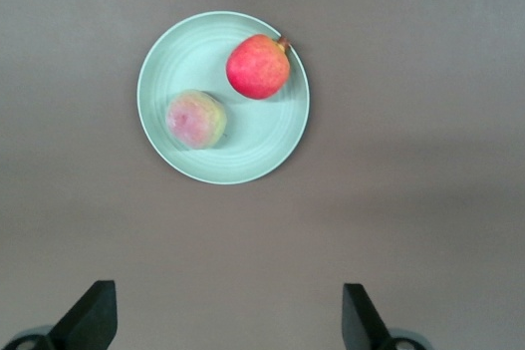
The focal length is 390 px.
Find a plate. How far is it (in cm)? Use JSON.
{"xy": [186, 59], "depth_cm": 51.7}
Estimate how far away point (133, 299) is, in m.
0.598
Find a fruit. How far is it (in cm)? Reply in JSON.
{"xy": [257, 69], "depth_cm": 44.7}
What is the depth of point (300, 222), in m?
0.562
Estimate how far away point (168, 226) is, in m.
0.571
